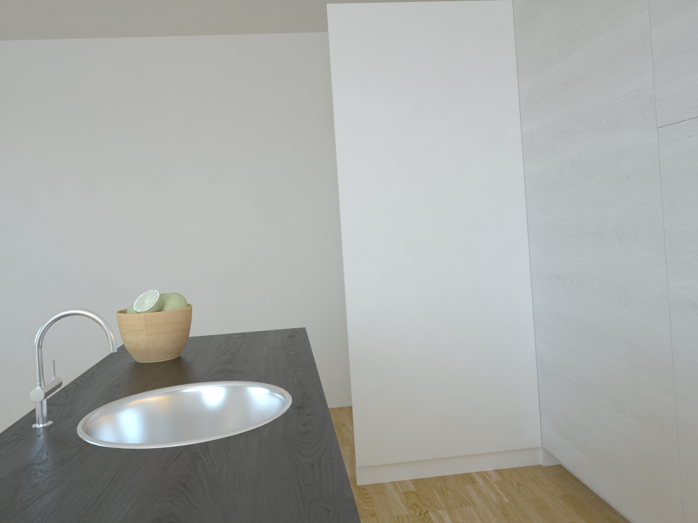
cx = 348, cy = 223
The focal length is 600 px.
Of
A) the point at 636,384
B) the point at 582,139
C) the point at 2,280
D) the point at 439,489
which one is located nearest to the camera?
the point at 636,384

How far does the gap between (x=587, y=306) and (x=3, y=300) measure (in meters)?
3.68

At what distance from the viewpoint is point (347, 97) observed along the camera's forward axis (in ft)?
9.83

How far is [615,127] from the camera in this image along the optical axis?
7.39ft

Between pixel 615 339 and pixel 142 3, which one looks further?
pixel 142 3

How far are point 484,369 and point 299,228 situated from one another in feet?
5.82

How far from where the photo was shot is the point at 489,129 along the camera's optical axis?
308 centimetres

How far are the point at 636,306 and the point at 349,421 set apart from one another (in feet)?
7.58

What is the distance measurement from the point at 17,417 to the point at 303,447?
3.94 metres

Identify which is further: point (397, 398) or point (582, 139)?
point (397, 398)

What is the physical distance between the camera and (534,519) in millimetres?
2554

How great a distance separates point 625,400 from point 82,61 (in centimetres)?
387

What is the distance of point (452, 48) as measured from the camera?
3.06 metres

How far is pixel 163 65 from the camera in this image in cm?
422

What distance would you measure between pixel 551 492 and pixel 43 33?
13.4ft

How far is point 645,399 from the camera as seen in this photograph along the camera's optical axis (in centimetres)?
217

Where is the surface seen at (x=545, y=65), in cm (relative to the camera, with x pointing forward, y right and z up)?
(278, 91, 73)

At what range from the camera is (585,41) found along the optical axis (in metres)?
2.42

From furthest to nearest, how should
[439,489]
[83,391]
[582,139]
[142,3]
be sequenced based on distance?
1. [142,3]
2. [439,489]
3. [582,139]
4. [83,391]

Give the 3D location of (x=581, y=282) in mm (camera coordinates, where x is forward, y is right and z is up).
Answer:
(2583, 994, -252)

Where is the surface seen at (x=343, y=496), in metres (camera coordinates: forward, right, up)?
(0.76, -0.01, -0.34)

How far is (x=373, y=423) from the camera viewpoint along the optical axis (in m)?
2.99

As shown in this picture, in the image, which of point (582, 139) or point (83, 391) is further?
point (582, 139)
